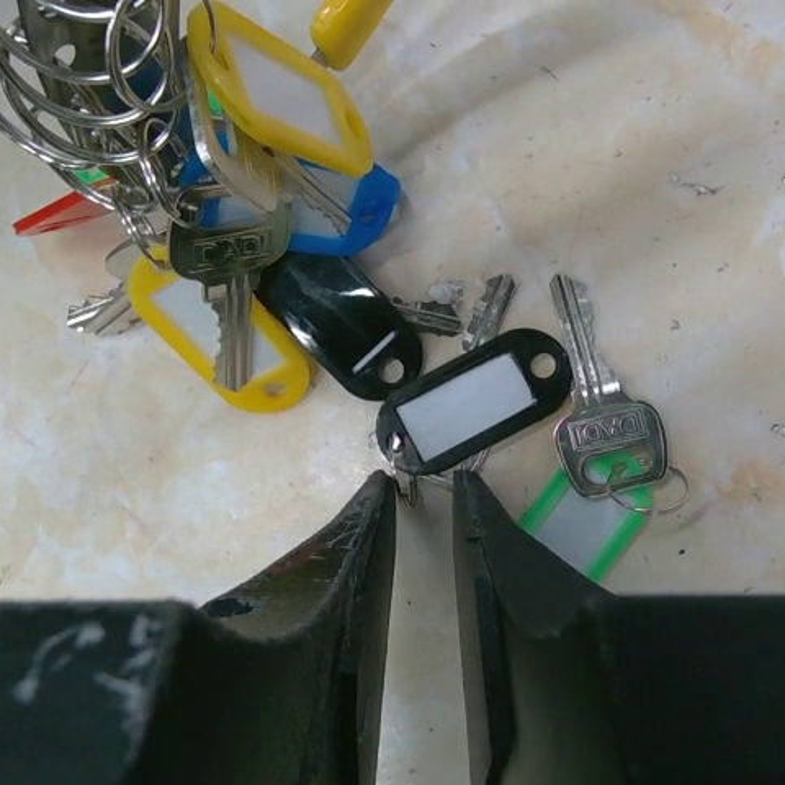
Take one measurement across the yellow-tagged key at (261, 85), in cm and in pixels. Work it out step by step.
True size ≈ 3.9 cm
Edge pixels: (188, 37), (372, 157)
Size in the image = sqrt((372 - 188)^2 + (157 - 37)^2) = 220 px
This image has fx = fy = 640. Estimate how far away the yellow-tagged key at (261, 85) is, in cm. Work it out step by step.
Depth = focal length * true size / size in the image = 640 * 3.9 / 220 = 11.3 cm
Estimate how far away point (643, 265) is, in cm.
15.3
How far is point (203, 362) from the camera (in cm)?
15.0
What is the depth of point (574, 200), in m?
0.156
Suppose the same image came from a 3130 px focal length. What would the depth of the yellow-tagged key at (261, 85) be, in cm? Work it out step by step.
Depth = focal length * true size / size in the image = 3130 * 3.9 / 220 = 55.5 cm
